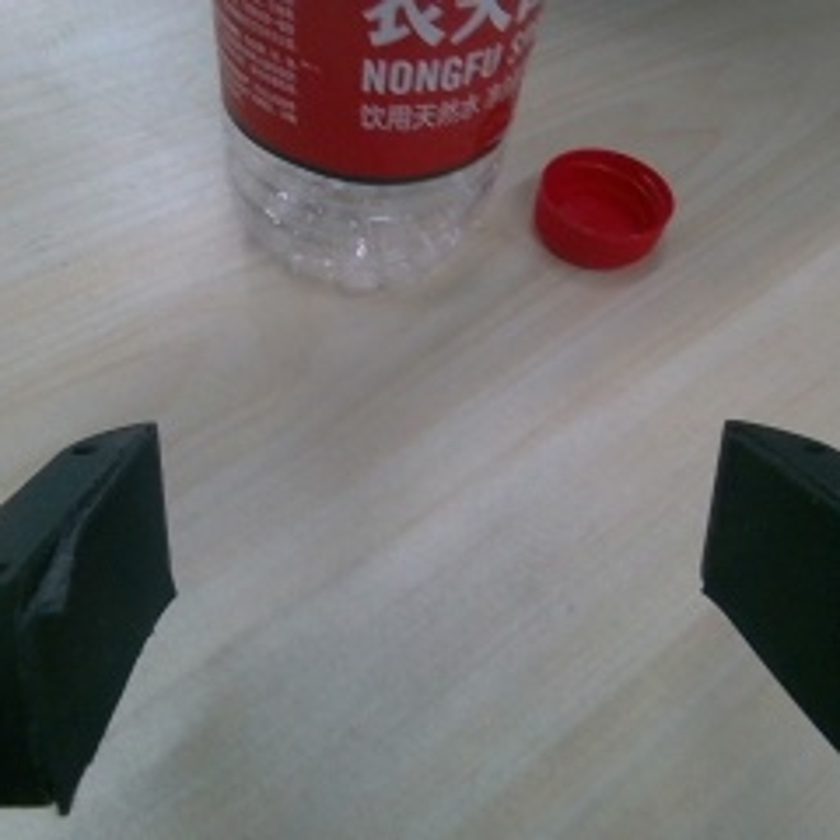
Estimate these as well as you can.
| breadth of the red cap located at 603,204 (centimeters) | 3 |
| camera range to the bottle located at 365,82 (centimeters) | 13 |
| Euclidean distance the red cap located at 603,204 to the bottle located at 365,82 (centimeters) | 9 |
